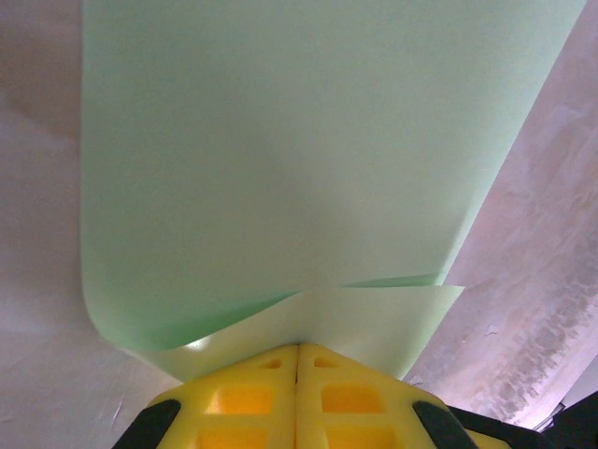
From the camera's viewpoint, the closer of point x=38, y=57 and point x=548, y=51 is point x=38, y=57.
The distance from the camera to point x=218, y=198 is 2.4 inches.
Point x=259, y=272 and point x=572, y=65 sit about 4.1 inches from each other.
